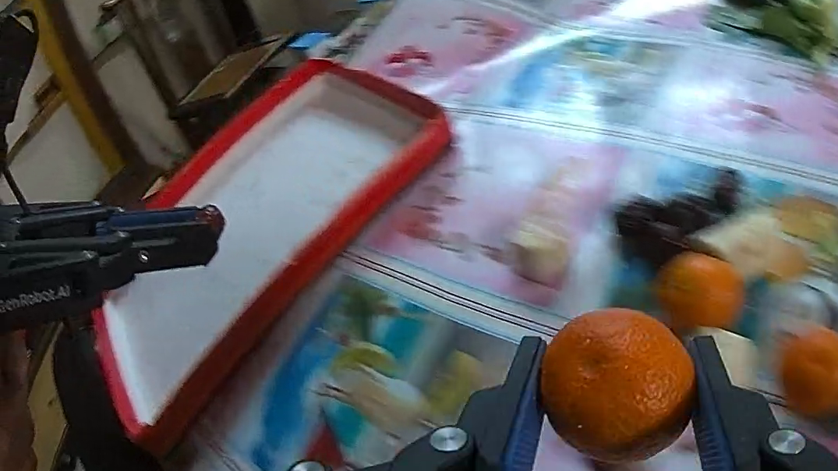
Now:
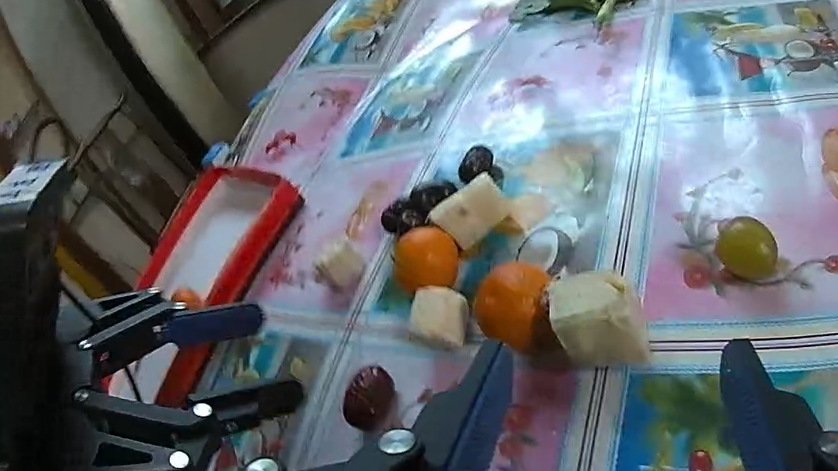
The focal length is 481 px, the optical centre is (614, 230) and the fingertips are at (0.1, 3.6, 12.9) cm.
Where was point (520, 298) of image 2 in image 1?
[836, 367]
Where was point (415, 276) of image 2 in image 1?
[699, 308]
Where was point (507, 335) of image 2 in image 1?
[819, 399]
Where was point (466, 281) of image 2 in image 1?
[742, 323]
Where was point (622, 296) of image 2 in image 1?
out of view
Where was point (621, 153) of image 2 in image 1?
out of view
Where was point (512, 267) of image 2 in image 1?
[812, 329]
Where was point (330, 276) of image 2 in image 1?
[536, 263]
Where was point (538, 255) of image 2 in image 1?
[800, 311]
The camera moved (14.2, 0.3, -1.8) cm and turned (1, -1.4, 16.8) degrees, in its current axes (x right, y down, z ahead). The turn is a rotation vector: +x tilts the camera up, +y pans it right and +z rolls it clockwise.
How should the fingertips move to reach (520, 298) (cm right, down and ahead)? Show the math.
Same point in image 1: (836, 367)
Lens distortion: too large to triangulate
Depth by eye ≈ 18.1 cm
Right of the camera = (x − centre x) × depth ÷ focal length = (520 − 614) × 18.1 ÷ 481 = -3.5 cm
Down from the camera = (y − centre y) × depth ÷ focal length = (298 − 230) × 18.1 ÷ 481 = 2.6 cm
From the fingertips = (right, down, depth) − fingertips = (-3.5, 2.6, 18.1) − (0.1, 3.6, 12.9) = (-3.6, -1.0, 5.2) cm
If I closed now, would that point be between the fingertips? no
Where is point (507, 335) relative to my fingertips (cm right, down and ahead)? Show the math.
Same point in image 1: (819, 399)
Lens distortion: too large to triangulate
Depth by eye ≈ 18.1 cm
Right of the camera ≈ -4.2 cm
Down from the camera ≈ 4.1 cm
From the fingertips = (right, down, depth) − fingertips = (-4.2, 4.1, 18.1) − (0.1, 3.6, 12.9) = (-4.3, 0.5, 5.2) cm
If I closed now, would that point be between the fingertips? no
